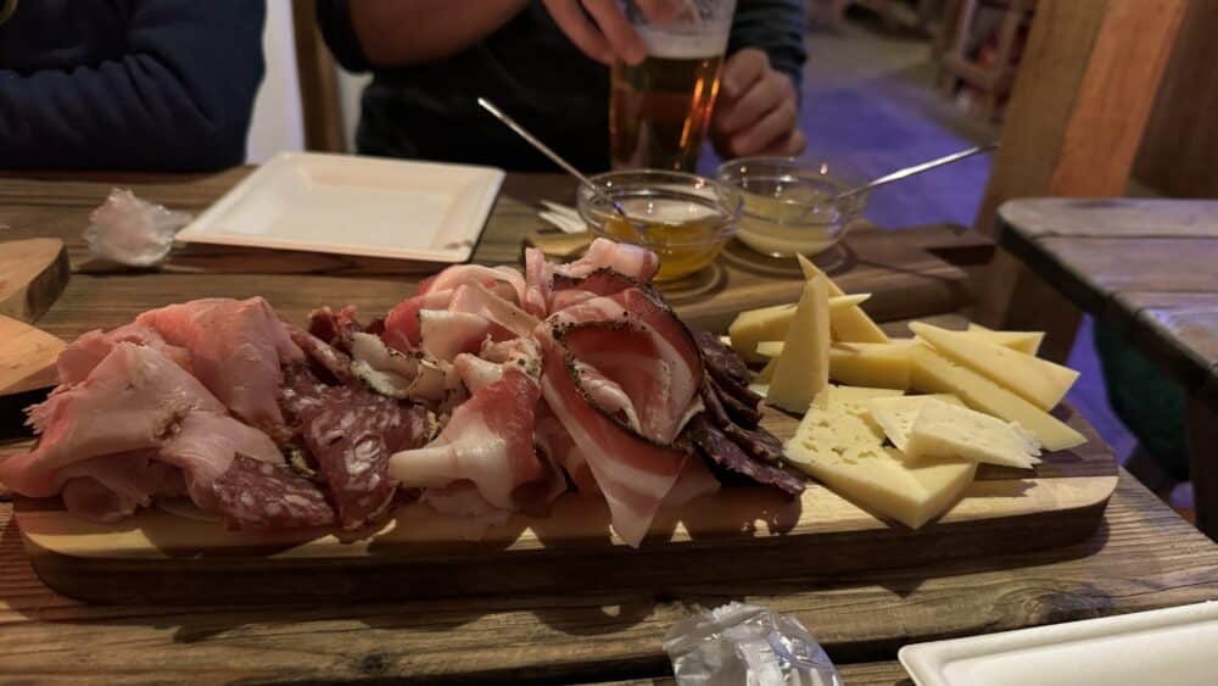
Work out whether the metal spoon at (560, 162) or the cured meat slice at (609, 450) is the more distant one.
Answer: metal spoon
